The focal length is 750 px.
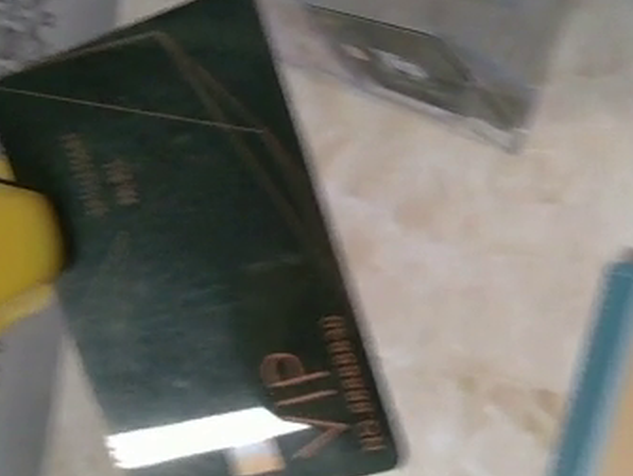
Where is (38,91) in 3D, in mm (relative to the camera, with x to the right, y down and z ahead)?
(-48, -25, 132)

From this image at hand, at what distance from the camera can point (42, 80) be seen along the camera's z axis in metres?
0.13

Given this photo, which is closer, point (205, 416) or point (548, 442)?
point (205, 416)

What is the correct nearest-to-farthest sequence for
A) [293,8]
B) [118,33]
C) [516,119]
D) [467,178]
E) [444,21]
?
[118,33]
[444,21]
[516,119]
[467,178]
[293,8]

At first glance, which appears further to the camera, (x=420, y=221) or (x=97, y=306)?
(x=420, y=221)

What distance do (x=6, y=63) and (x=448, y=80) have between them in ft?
1.72

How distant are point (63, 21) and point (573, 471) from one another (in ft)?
2.03

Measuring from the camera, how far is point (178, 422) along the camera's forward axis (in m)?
0.14

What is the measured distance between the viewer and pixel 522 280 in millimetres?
260

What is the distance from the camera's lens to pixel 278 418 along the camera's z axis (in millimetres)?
130

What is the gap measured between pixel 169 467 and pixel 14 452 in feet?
2.12

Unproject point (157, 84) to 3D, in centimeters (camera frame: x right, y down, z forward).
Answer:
(-2.6, -2.5, 12.5)

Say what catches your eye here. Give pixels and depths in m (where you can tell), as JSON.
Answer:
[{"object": "clear card", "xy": [416, 51]}, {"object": "black card", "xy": [197, 261], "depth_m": 0.129}]

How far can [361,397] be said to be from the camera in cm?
12.5

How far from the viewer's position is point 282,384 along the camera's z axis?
0.421 ft

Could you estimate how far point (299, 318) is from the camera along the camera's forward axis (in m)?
0.13

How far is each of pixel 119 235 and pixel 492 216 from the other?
0.17 meters

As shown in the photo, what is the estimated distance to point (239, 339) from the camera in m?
0.13
